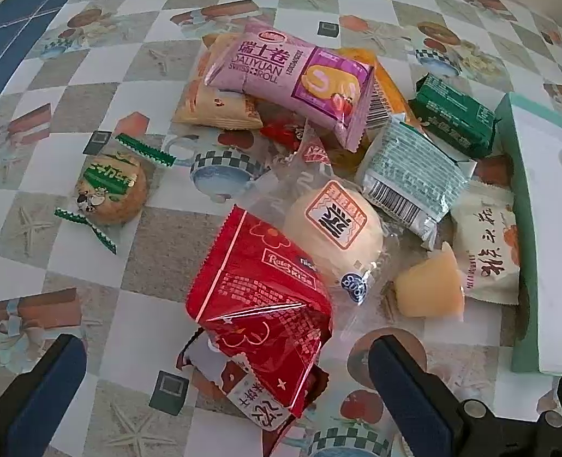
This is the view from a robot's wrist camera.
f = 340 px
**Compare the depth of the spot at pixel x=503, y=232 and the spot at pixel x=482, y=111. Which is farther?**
spot at pixel x=482, y=111

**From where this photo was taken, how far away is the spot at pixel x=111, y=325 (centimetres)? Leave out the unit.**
18.8

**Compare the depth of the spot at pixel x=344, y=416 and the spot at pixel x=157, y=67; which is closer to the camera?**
spot at pixel x=344, y=416

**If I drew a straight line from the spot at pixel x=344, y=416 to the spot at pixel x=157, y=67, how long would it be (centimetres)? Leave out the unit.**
31.5

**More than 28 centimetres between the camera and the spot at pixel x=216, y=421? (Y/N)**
N

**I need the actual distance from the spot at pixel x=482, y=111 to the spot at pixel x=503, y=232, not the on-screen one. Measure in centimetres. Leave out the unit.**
10.2

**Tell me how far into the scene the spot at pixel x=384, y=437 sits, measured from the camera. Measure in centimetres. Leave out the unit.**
16.7

